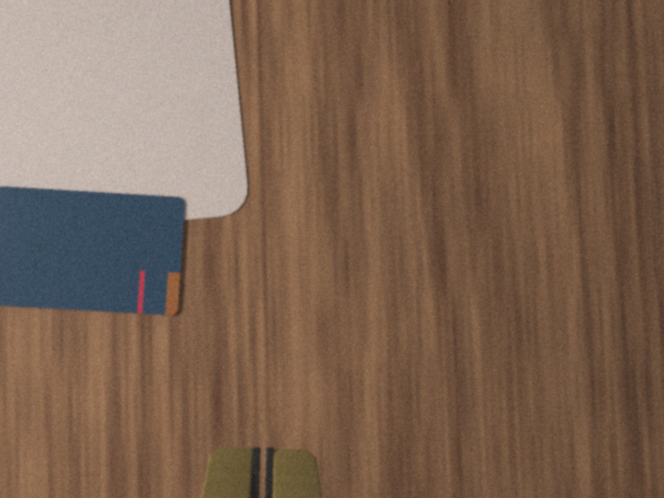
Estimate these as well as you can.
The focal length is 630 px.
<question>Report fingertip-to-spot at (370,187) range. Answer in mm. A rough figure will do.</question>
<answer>~214 millimetres</answer>
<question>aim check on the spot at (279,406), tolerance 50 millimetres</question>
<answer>No</answer>
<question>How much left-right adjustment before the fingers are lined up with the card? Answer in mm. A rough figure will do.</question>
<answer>Left 86 millimetres</answer>
